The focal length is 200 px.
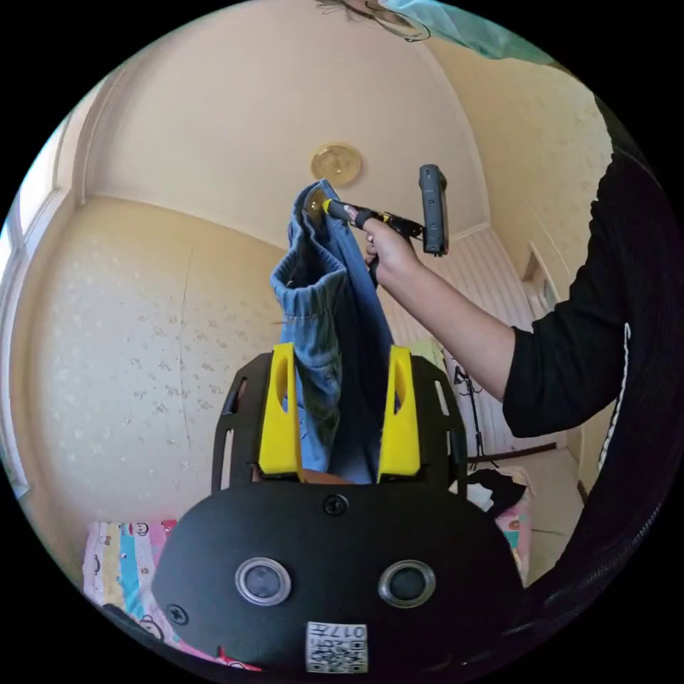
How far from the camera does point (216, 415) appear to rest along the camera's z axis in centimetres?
111.7

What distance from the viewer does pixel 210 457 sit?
3.456ft
